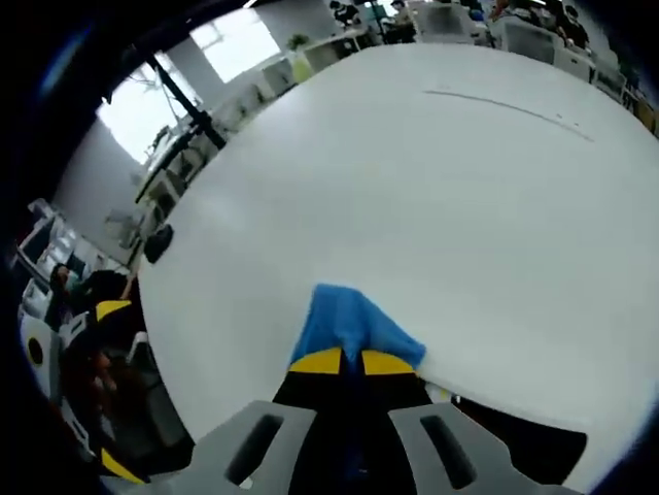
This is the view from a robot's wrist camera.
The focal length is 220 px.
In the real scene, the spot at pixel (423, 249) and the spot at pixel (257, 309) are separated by 15cm, point to point.
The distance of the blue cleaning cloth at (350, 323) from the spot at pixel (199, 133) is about 84cm.
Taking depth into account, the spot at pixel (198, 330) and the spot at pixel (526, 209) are 34cm apart.
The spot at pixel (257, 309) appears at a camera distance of 18cm.
